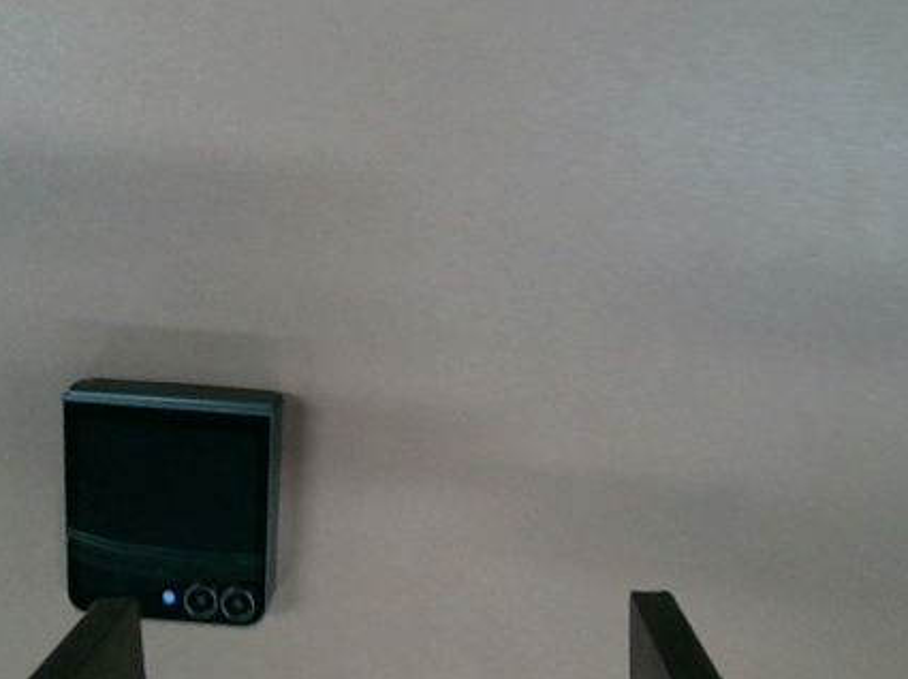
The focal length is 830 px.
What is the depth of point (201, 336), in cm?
28.2
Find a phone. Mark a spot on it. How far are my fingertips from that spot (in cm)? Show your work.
Where the fingertips would meet: at (386, 609), depth: about 16.4 cm
Phone: at (169, 504), depth: about 27.7 cm
Forward = object depth - fingertip depth = 27.7 - 16.4 = 11.3 cm
Right of the fingertips: about -8.0 cm
Down from the fingertips: about 0.6 cm
Total distance = sqrt(forward^2 + right^2 + down^2) = sqrt(11.3^2 + (-8.0)^2 + 0.6^2) = 13.9 cm
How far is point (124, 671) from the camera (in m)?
0.141
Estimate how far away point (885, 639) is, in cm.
30.0
